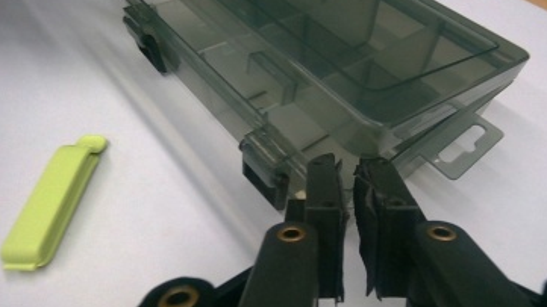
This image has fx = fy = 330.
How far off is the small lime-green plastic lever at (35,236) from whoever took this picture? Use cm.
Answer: about 12.3 cm
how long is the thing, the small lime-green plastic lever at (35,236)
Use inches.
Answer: about 2.6 in
